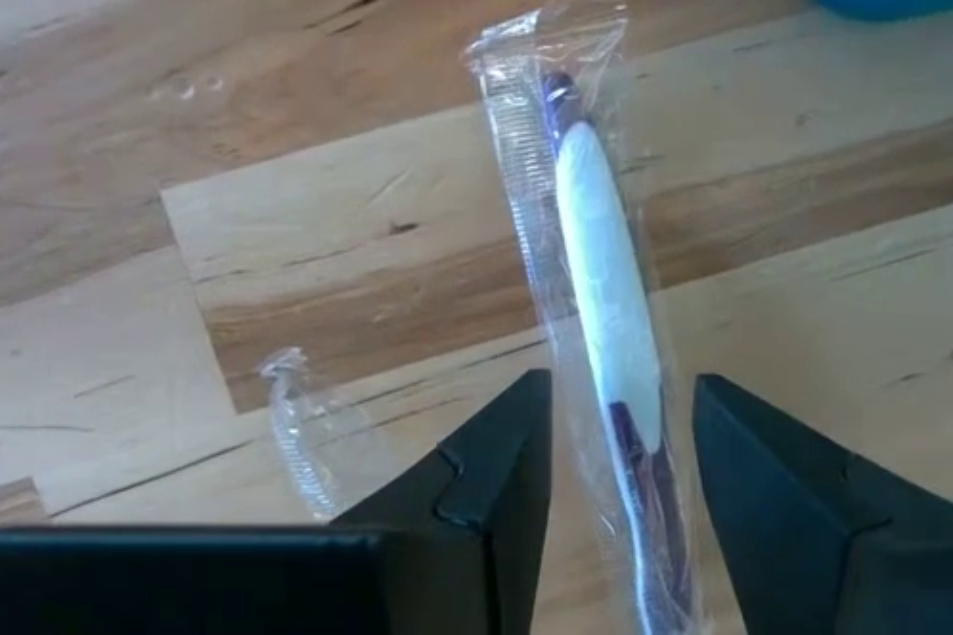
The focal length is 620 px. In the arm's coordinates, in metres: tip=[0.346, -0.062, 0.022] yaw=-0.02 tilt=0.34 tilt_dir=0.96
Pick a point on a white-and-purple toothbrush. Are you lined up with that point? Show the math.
White-and-purple toothbrush: pixel (603, 310)
Going straight down, the gripper lands at: (620, 403)
Error right in the picture: about -0.003 m
Error up in the picture: about 0.017 m
Picture right, in the arm's axes = (cos(yaw), sin(yaw)) = (cos(-0.02), sin(-0.02)) = (1.000, -0.020)
Picture up, in the arm's axes = (-sin(yaw), cos(yaw)) = (0.020, 1.000)
Move = error right * picture right + error up * picture up = -0.003 * (1.000, -0.020) + 0.017 * (0.020, 1.000) = (-0.003, 0.017) m
Goal = tip + move = (0.346, -0.062) + (-0.003, 0.017) = (0.343, -0.045) m
Distance to move = sqrt((-0.003)^2 + 0.017^2) = 0.017 m
Lined up (within 0.02 m)? 0.017 < 0.02, so yes
